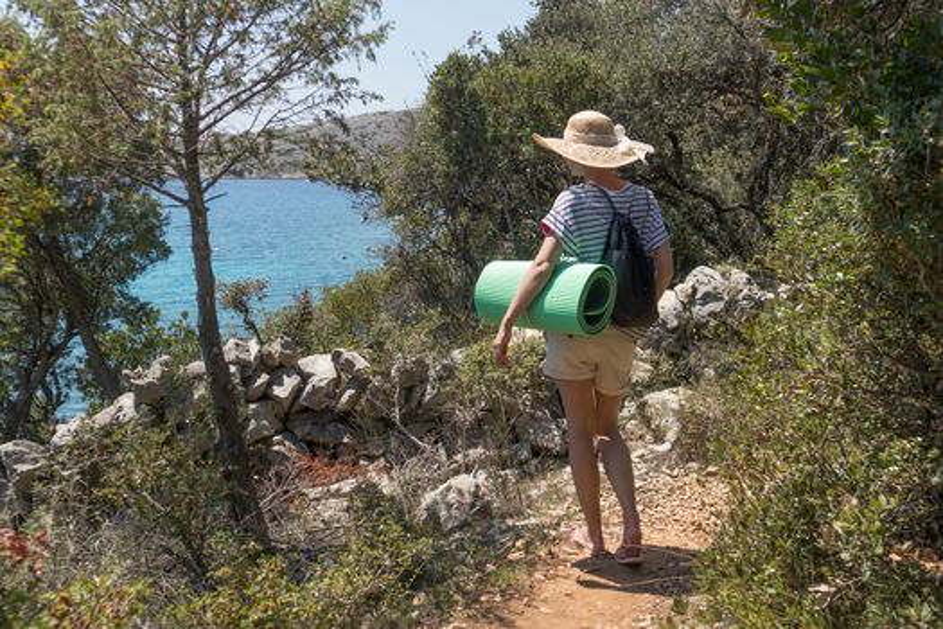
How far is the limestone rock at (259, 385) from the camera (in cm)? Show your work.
Edge pixels: (267, 372), (247, 402)
Physical size ≈ 37.1 cm
Size in pixels = √((267 - 247)² + (402 - 372)²) = 36 px
Focal length ≈ 960 px
Depth = focal length × physical size / size in pixels = 960 × 37.1 / 36 = 989.3 cm
